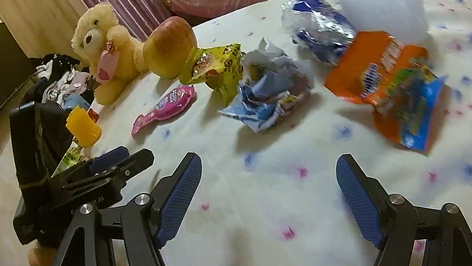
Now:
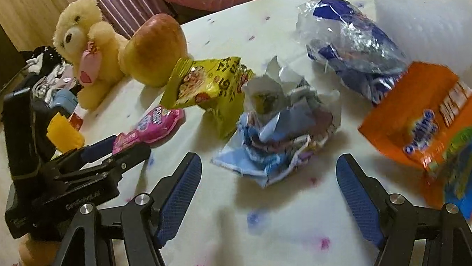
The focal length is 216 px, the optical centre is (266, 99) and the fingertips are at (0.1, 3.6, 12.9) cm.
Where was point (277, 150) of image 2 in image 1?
[265, 102]
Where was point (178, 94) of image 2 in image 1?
[192, 73]
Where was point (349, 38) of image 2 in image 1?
[317, 23]
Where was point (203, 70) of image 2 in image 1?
[212, 55]
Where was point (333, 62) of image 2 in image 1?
[307, 42]
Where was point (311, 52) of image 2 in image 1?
[294, 38]
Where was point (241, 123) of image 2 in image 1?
[240, 85]
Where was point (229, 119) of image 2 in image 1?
[232, 90]
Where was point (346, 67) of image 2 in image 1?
[316, 43]
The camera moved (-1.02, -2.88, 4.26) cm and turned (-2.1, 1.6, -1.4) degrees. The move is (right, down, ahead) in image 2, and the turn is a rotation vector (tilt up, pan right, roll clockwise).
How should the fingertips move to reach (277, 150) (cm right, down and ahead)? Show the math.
Same point in image 1: (265, 102)
Lens distortion: small
Corrected for the turn = (265, 102) rotated by (2.1, -1.6, 1.4) degrees = (259, 94)
Shift in y = 94 - 150 = -56 px
Pixels from centre = 94 - 99 = -5 px
Depth = (focal length * move down - pixels from centre * move ahead) / shift = (216 * (-2.88) - (-5) * 4.26) / (-56) = (-622.08 - (-21.3)) / (-56) = -600.78 / (-56) = 10.7 cm
Right of the camera = (x - centre x) * depth / focal length = (277 - 266) * 10.7 / 216 = 0.5 cm
Down from the camera = (y - centre y) * depth / focal length = (150 - 99) * 10.7 / 216 = 2.5 cm
Offset = (right, down, depth) - fingertips = (0.5, 2.5, 10.7) - (0.1, 3.6, 12.9) = (0.4, -1.1, -2.2) cm
Between the fingers? maybe
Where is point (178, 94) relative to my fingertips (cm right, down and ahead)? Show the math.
Same point in image 1: (192, 73)
Lens distortion: small
Corrected for the turn = (192, 73) rotated by (2.1, -1.6, 1.4) degrees = (186, 63)
Shift in y = 63 - 94 = -31 px
Pixels from centre = 63 - 99 = -36 px
Depth = (focal length * move down - pixels from centre * move ahead) / shift = (216 * (-2.88) - (-36) * 4.26) / (-31) = (-622.08 - (-153.36)) / (-31) = -468.72 / (-31) = 15.1 cm
Right of the camera ≈ -6.6 cm
Down from the camera ≈ -0.4 cm
Offset = (right, down, depth) - fingertips = (-6.6, -0.4, 15.1) - (0.1, 3.6, 12.9) = (-6.7, -4.0, 2.2) cm
Between the fingers? no
